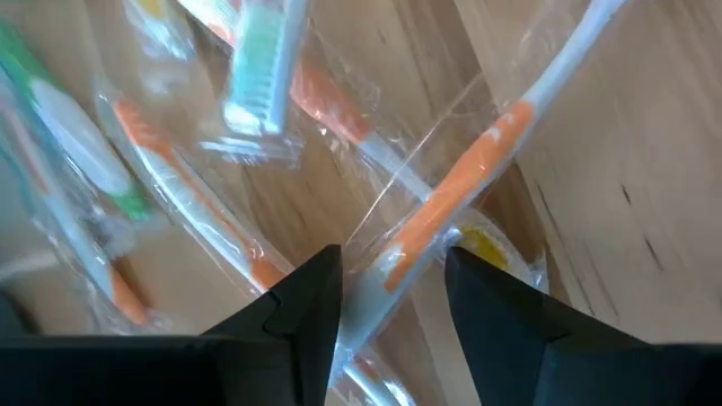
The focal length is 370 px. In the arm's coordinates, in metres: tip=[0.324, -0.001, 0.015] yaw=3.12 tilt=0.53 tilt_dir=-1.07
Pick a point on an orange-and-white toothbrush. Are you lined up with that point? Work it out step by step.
Orange-and-white toothbrush: pixel (463, 179)
Spot straight below the gripper: (396, 270)
Offset right in the image ≈ 0.020 m
Offset up in the image ≈ 0.026 m
Image right, in the arm's axes = (cos(yaw), sin(yaw)) = (cos(3.12), sin(3.12)) = (-1.000, 0.022)
Image up, in the arm's axes = (-sin(yaw), cos(yaw)) = (-0.022, -1.000)
Move = offset right * image right + offset up * image up = 0.020 * (-1.000, 0.022) + 0.026 * (-0.022, -1.000) = (-0.021, -0.026) m
Goal = tip + move = (0.324, -0.001) + (-0.021, -0.026) = (0.303, -0.027) m
Distance to move = sqrt((-0.021)^2 + (-0.026)^2) = 0.033 m
Lined up (within 0.02 m)? 0.033 >= 0.02, so no
